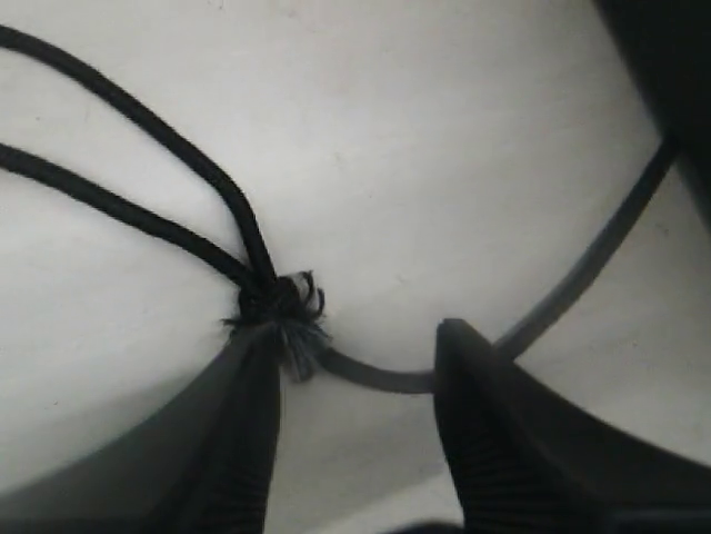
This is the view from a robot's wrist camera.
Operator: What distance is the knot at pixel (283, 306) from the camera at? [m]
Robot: Roughly 0.186 metres.
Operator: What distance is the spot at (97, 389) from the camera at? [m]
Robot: Roughly 0.177 metres.
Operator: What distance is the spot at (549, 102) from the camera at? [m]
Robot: Roughly 0.219 metres.
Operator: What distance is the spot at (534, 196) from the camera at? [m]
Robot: Roughly 0.216 metres.
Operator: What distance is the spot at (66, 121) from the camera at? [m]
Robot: Roughly 0.180 metres.
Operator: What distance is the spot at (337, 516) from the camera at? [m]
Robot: Roughly 0.191 metres.
